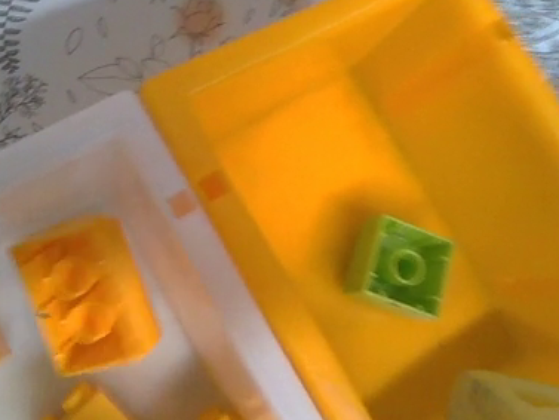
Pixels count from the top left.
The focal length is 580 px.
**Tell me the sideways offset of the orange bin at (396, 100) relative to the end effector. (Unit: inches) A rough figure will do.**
3 inches to the right

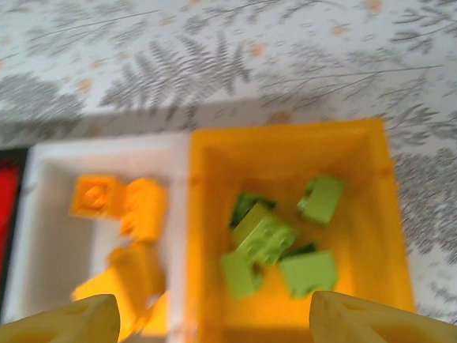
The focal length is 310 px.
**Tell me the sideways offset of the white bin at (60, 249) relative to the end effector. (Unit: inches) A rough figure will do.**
5 inches to the left

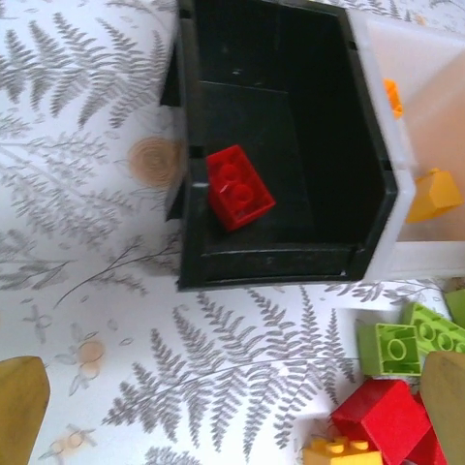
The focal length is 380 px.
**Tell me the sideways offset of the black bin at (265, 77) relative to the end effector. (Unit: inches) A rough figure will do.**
1 inch to the right

